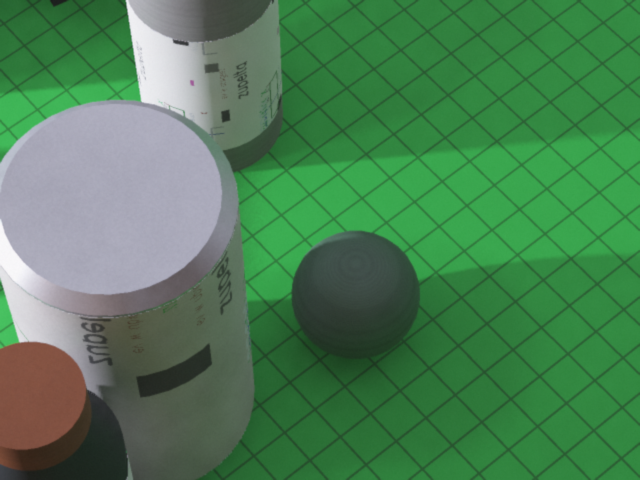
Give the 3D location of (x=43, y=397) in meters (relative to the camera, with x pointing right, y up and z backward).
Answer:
(-0.069, -0.039, -0.513)

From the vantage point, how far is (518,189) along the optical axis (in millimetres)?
676

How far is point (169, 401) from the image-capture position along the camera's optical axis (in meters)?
0.569

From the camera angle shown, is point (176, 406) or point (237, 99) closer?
point (176, 406)

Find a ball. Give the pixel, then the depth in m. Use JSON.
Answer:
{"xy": [355, 294], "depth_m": 0.614}

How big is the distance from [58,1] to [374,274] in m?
0.172

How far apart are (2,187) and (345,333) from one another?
13.0cm

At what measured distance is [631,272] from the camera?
660 mm

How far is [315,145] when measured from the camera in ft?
2.249

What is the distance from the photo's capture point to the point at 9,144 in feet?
2.253

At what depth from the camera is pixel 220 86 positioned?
636 mm

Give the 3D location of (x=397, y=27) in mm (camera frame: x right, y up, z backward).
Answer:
(27, 73, -709)

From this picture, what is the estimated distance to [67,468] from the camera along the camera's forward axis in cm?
52.3

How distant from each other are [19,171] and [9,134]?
155 millimetres

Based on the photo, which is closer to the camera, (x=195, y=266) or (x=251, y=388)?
(x=195, y=266)

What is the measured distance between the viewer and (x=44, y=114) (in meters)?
0.693

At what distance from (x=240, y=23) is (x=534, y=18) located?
0.139 m

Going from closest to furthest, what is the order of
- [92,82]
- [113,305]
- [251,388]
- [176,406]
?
[113,305], [176,406], [251,388], [92,82]
